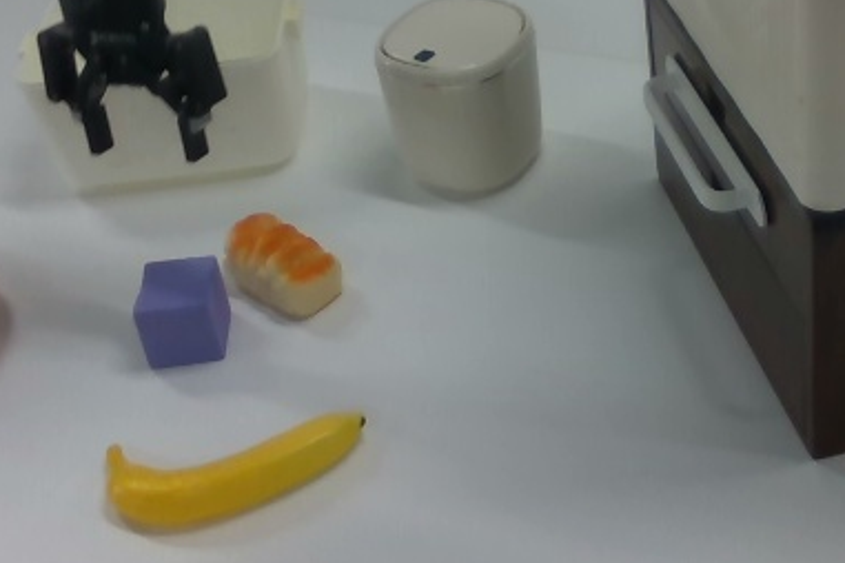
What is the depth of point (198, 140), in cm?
101.2
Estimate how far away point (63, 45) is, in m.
1.033
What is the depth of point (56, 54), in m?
1.029
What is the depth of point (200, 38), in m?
0.988
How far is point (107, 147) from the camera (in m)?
1.068
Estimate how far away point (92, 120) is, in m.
1.050
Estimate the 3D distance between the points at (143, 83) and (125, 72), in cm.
2.1
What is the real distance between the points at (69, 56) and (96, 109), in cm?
4.7
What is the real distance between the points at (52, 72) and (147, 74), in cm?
9.6
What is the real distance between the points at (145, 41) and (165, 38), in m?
0.015
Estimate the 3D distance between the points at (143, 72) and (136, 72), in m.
0.006
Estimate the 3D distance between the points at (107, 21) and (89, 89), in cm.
8.0
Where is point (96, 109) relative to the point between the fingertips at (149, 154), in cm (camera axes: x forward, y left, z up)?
0.7, 4.3, 3.5
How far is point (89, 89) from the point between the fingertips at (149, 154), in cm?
6.8
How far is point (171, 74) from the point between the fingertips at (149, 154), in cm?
7.1
